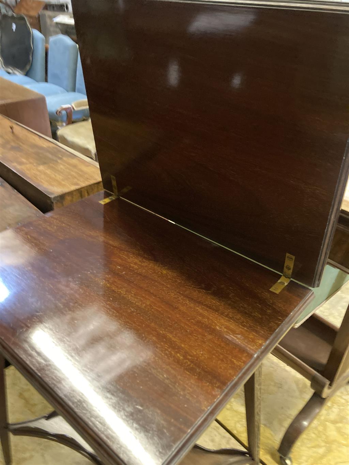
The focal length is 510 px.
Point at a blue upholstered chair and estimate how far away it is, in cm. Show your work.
Location: (63, 81)
Opposite edges: (61, 34), (63, 125)
Apparent span = √((63 - 61)² + (125 - 34)²) = 91 px
Physical span ≈ 74.7 cm
Distance = focal length × physical span / apparent span = 510 × 74.7 / 91 = 418.6 cm
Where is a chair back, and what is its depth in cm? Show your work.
Location: (63, 62)
Opposite edges: (60, 34), (67, 91)
Apparent span = √((67 - 60)² + (91 - 34)²) = 57 px
Physical span ≈ 48.2 cm
Distance = focal length × physical span / apparent span = 510 × 48.2 / 57 = 431.3 cm
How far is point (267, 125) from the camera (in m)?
1.67
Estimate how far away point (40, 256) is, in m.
1.82
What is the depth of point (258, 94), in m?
1.66
